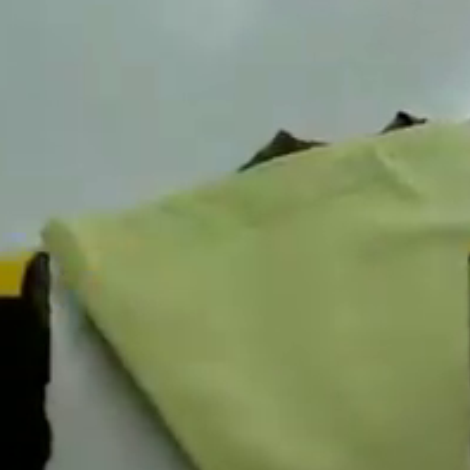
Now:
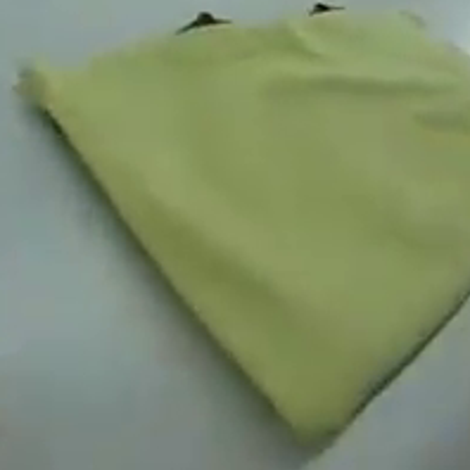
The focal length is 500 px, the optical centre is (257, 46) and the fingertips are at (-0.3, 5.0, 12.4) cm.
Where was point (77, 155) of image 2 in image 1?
[102, 336]
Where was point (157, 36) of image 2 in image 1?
[221, 173]
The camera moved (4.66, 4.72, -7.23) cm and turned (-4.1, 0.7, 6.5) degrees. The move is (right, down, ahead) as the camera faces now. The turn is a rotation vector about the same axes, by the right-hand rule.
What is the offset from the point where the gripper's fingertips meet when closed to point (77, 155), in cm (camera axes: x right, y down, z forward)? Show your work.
Same point in image 1: (102, 336)
Lens distortion: too large to triangulate
Depth ≈ 20.7 cm
Right of the camera ≈ -7.9 cm
Down from the camera ≈ 4.8 cm
From the fingertips = (right, down, depth) − fingertips = (-7.9, 4.8, 20.7) − (-0.3, 5.0, 12.4) = (-7.6, -0.2, 8.3) cm
Between the fingers? no
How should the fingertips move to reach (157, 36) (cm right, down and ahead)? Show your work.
Same point in image 1: (221, 173)
Lens distortion: small
Corrected for the turn = (221, 173) rotated by (4.1, -0.7, -6.5) degrees = (228, 139)
Parallax in y = 139 − 36 = 103 px
Pixels from centre = 139 − 46 = 93 px
Depth = (focal length × move down − pixels from centre × move ahead) / parallax = (500 × 4.72 − 93 × (-7.23)) / 103 = (2360 − (-672.39)) / 103 = 3032.39 / 103 = 29.4 cm
Right of the camera = (x − centre x) × depth / focal length = (157 − 257) × 29.4 / 500 = -5.9 cm
Down from the camera = (y − centre y) × depth / focal length = (36 − 46) × 29.4 / 500 = -0.6 cm
From the fingertips = (right, down, depth) − fingertips = (-5.9, -0.6, 29.4) − (-0.3, 5.0, 12.4) = (-5.6, -5.6, 17.0) cm
Between the fingers? no
